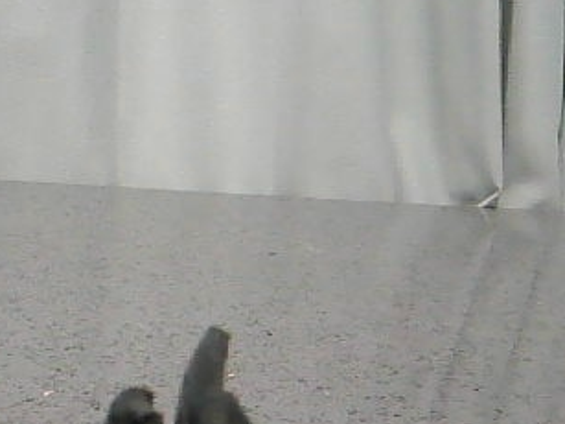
**Estimate the real-world distance between the spot at [481, 187] and the spot at [435, 388].
A) 43 cm
B) 75 cm
C) 134 cm
D) 24 cm**
A)

**Find the distance between the spot at [208, 47] and the camera.
A) 77 cm
B) 54 cm
C) 109 cm
D) 155 cm**
A)

**Is the spot at [481, 187] set back farther from the camera than the spot at [435, 388]?
A) No
B) Yes**
B)

